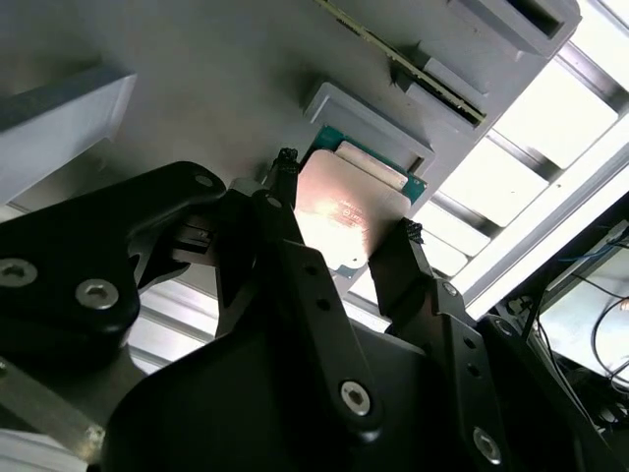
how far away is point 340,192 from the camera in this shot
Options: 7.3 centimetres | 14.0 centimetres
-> 14.0 centimetres
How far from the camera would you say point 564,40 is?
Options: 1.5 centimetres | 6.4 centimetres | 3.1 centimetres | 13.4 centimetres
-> 13.4 centimetres
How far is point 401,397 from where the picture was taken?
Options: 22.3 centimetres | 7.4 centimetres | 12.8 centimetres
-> 7.4 centimetres
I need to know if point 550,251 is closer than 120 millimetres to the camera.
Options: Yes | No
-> No
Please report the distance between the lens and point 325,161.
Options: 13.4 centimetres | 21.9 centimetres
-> 13.4 centimetres
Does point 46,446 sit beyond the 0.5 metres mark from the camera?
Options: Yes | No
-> No
